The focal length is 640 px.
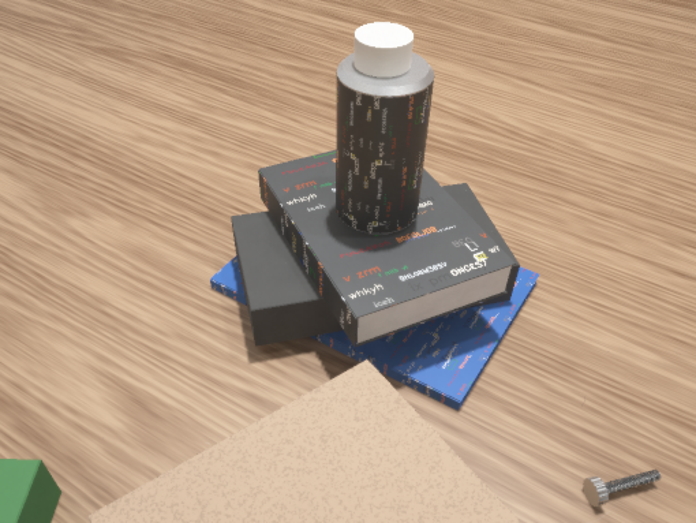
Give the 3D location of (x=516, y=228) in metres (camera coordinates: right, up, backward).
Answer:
(0.169, 0.032, -0.647)

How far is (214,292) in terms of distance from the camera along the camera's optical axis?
1.876ft

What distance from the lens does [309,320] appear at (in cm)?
50.6

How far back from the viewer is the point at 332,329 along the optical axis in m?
0.521

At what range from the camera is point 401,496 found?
1.178 ft

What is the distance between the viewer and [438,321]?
0.535 metres

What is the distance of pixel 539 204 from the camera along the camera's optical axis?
67.8cm

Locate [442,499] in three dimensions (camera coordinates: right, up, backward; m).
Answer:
(0.055, -0.136, -0.358)

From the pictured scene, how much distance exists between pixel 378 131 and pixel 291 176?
13.9cm

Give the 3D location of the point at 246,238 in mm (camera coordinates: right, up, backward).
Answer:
(-86, 19, -544)

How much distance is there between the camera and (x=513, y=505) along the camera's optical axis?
0.425 metres

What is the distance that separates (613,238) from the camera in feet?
2.095

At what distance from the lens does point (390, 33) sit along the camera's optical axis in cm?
43.1
